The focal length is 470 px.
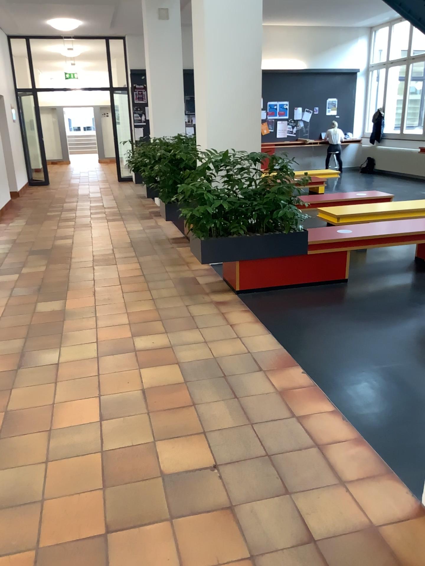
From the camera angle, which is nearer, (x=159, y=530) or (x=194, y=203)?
(x=159, y=530)

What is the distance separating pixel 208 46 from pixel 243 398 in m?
3.45

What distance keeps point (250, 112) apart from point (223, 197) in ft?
4.13

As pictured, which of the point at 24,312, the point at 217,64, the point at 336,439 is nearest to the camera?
the point at 336,439

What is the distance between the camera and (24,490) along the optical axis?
2.03 meters

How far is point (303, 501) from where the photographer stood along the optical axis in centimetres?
193

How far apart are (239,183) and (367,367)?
197 cm

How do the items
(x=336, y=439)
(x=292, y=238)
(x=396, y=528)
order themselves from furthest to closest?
(x=292, y=238) → (x=336, y=439) → (x=396, y=528)

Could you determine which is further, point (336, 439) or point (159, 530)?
point (336, 439)

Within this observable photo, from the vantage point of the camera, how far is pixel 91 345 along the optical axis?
3.35 meters

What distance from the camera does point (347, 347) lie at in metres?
3.23

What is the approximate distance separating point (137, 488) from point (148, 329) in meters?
1.66

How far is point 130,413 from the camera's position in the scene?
8.34ft

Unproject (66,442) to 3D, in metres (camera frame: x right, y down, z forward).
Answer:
(-0.72, 0.82, 2.32)

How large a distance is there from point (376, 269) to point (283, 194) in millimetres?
1422

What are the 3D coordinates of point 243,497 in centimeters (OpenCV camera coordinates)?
(13, 92, 195)

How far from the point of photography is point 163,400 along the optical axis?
2666mm

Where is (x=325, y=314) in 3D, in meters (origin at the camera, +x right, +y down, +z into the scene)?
(0.92, 0.30, 3.80)

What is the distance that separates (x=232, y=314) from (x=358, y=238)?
5.01ft

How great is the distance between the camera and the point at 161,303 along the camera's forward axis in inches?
161

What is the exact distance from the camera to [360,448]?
2.23 m

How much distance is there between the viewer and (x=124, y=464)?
2.16 metres

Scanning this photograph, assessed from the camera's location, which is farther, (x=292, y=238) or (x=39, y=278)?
(x=39, y=278)
